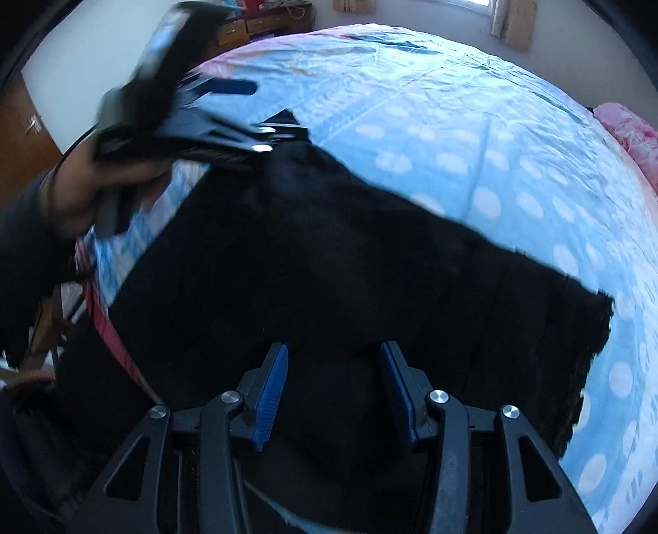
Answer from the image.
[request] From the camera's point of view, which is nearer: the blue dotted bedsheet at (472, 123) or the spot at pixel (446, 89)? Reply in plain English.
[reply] From the camera's viewpoint, the closer of the blue dotted bedsheet at (472, 123) and the spot at pixel (446, 89) is the blue dotted bedsheet at (472, 123).
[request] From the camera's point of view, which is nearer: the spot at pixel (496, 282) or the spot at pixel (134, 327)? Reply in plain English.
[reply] From the camera's viewpoint, the closer of the spot at pixel (496, 282) and the spot at pixel (134, 327) is the spot at pixel (496, 282).
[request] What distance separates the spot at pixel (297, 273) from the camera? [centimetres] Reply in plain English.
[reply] The z-distance from the camera to the spot at pixel (297, 273) is 12.9 cm.
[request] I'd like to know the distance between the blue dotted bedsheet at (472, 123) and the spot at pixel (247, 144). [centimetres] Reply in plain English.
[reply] The real-world distance between the blue dotted bedsheet at (472, 123) and the spot at pixel (247, 144) is approximately 27.2 cm.
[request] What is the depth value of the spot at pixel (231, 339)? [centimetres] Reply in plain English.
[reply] The spot at pixel (231, 339) has a depth from the camera of 12.8 cm.
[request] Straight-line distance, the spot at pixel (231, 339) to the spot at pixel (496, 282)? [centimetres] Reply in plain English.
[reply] Going straight from the spot at pixel (231, 339) to the spot at pixel (496, 282) covers 14.7 cm.
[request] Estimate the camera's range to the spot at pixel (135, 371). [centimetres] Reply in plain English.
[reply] From where the picture was taken, the spot at pixel (135, 371) is about 12.7 cm away.
